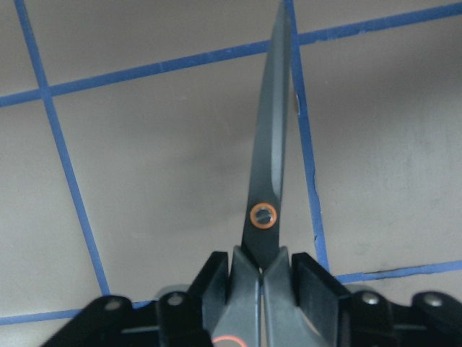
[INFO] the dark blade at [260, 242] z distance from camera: 5.4 in.
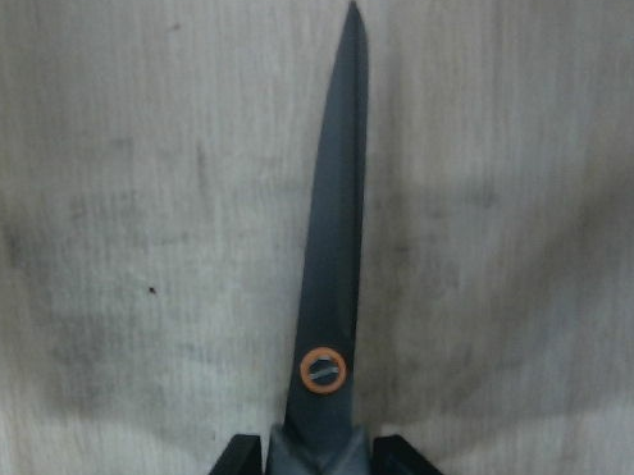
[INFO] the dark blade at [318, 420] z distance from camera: 5.2 in.
